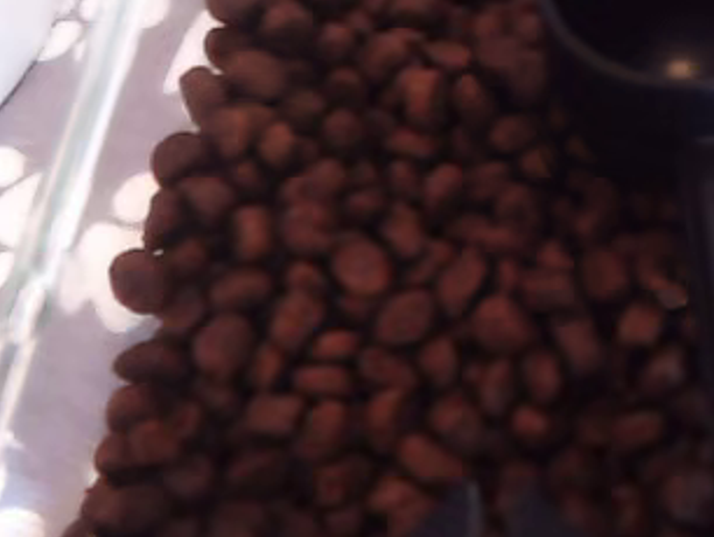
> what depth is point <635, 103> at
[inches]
5.3 inches
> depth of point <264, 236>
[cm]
15.9 centimetres
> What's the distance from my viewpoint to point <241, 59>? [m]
0.173 metres
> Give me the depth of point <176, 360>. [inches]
6.2 inches
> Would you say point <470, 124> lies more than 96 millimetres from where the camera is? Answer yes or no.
yes
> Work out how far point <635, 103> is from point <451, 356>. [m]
0.045 metres
